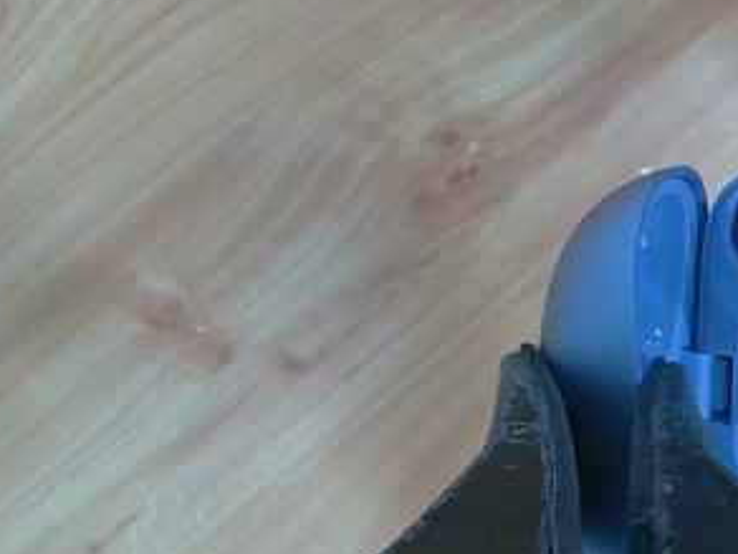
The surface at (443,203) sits 32.0 centimetres from the camera.
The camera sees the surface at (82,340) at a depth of 33.0 centimetres.
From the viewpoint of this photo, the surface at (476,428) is 32.7 centimetres away.
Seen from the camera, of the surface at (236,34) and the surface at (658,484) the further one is the surface at (236,34).
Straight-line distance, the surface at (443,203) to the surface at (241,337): 6.9 centimetres.
